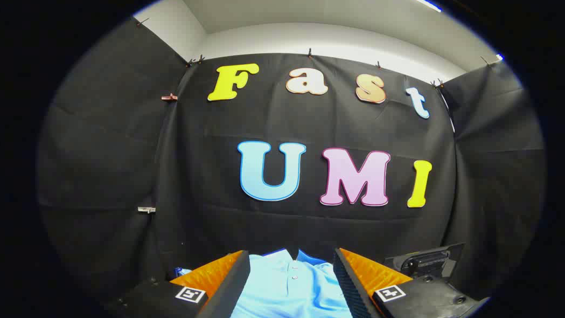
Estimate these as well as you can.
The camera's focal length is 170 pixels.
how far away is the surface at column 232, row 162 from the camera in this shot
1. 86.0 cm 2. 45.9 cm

1

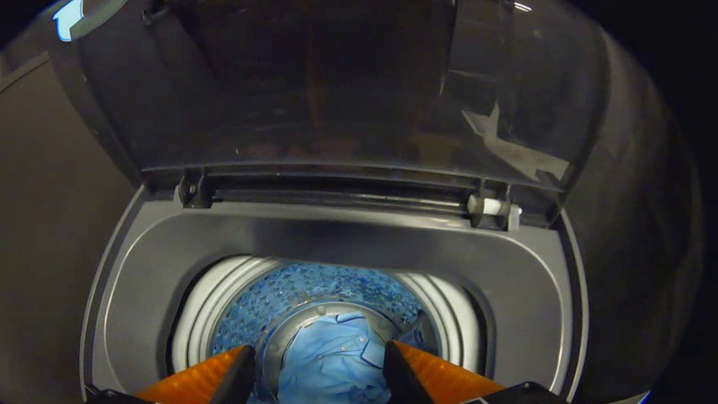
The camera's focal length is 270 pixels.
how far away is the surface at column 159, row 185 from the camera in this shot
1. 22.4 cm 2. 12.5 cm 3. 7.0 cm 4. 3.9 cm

1

